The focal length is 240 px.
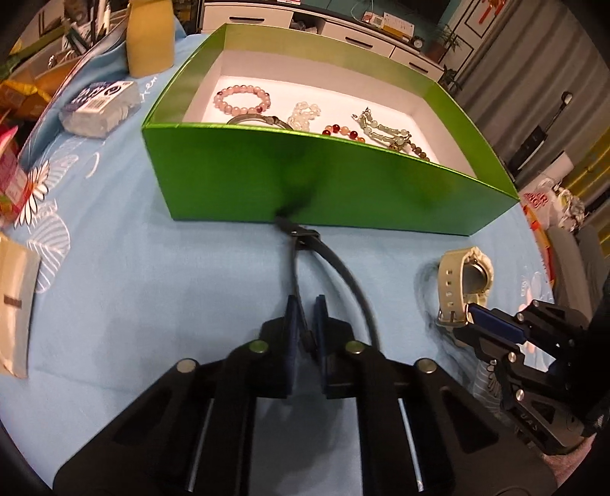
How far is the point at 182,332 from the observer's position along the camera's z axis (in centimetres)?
10.5

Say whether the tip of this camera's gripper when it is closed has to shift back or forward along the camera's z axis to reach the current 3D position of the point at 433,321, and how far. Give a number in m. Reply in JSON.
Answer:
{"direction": "forward", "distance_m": 0.019}

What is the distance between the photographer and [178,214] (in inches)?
4.97

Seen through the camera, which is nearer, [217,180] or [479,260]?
[217,180]

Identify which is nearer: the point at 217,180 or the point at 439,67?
the point at 217,180

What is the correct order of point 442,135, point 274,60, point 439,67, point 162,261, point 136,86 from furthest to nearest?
1. point 439,67
2. point 442,135
3. point 274,60
4. point 136,86
5. point 162,261

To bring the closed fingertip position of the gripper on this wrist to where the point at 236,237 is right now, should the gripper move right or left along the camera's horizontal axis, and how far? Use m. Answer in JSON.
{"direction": "left", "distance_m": 0.041}

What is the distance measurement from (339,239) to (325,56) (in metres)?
0.215

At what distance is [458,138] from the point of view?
210mm

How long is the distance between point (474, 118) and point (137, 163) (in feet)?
9.248

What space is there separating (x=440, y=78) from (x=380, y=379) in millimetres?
2758

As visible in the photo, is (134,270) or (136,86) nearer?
(134,270)

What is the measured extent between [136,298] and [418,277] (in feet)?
0.625

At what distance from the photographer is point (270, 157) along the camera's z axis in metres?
0.096

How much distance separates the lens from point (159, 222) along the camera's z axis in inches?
4.98

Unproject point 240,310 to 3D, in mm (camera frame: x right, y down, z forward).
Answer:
(-35, 37, 120)

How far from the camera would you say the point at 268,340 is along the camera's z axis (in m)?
0.085

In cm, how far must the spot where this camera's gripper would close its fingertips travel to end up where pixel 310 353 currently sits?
2.9

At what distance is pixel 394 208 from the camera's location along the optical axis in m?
0.144

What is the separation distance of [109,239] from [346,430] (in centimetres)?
18.6

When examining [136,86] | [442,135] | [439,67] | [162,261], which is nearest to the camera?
[162,261]

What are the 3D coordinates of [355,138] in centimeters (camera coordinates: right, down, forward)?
(5.0, -10.2, 21.1)

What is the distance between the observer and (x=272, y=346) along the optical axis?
8.2 cm

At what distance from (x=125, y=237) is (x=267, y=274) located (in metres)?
0.095

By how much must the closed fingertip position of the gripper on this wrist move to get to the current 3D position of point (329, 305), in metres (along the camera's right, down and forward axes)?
(0.015, 0.003, 0.005)

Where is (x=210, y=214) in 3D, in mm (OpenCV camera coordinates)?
(-56, -16, 130)

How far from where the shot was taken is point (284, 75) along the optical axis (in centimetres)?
22.5
